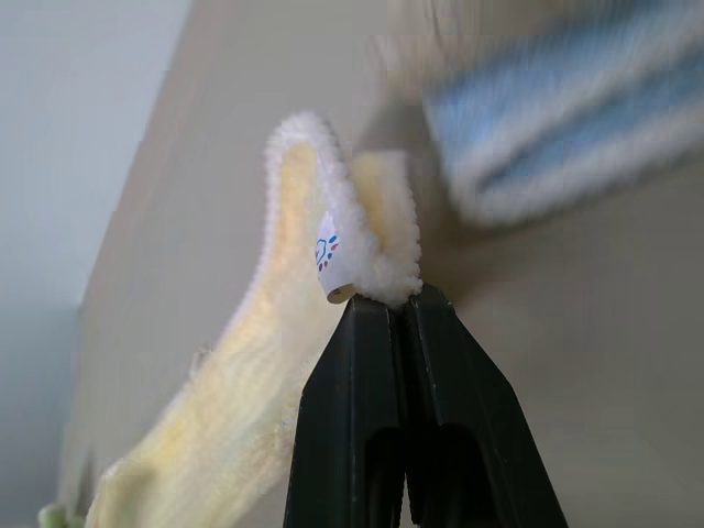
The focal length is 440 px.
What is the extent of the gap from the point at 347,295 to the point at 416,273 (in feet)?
0.05

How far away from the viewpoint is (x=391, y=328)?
0.249 feet

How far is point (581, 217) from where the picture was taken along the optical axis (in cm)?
11.0

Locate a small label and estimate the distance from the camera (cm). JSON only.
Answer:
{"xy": [330, 259], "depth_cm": 9.4}

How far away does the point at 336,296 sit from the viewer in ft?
0.31

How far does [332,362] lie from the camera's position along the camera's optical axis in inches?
2.72

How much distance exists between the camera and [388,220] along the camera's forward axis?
9.5 centimetres

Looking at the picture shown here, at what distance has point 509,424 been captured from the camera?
6.1 cm

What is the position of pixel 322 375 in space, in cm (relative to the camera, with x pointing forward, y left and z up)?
(6.7, 0.4, -1.7)

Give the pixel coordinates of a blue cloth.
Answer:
(571,121)

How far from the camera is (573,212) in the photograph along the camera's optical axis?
0.366 feet

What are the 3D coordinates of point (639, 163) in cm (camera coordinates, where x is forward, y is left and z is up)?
(10.2, -7.0, 2.4)

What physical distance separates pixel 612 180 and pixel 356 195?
2.50 inches

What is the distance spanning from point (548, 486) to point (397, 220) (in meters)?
0.06

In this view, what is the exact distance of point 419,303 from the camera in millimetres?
76
